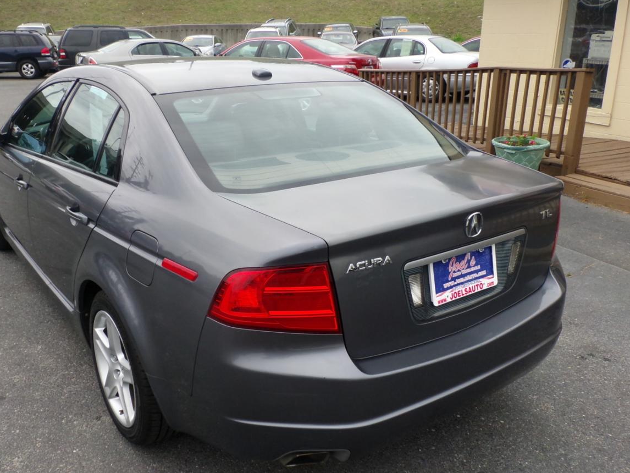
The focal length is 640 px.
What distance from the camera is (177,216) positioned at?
2.35m

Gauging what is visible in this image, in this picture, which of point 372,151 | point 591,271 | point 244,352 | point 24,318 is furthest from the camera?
point 591,271

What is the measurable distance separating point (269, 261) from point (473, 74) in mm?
6376

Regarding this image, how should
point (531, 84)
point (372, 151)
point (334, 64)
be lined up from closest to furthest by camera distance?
point (372, 151) < point (531, 84) < point (334, 64)

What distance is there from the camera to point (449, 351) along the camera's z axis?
7.69ft

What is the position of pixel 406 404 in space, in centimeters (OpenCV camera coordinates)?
(32, 58, 223)

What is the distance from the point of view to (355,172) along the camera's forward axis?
8.87ft

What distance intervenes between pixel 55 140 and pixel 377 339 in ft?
7.42

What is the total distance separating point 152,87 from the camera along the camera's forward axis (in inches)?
116

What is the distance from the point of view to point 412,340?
2.30m

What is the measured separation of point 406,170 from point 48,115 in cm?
226

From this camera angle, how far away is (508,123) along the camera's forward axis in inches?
388

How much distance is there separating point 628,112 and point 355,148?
6.96m

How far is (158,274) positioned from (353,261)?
0.73 meters

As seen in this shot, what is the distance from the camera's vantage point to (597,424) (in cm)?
302

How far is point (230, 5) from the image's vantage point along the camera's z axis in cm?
4642

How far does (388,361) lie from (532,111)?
211 inches

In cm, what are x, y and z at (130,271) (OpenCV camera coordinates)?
(-72, 14, 246)

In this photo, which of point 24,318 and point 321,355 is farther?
point 24,318

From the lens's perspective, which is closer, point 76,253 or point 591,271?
point 76,253

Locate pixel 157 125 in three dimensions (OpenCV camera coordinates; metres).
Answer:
(-0.67, -0.48, 2.70)

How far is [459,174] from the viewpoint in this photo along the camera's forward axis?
275cm

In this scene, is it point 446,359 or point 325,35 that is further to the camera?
point 325,35
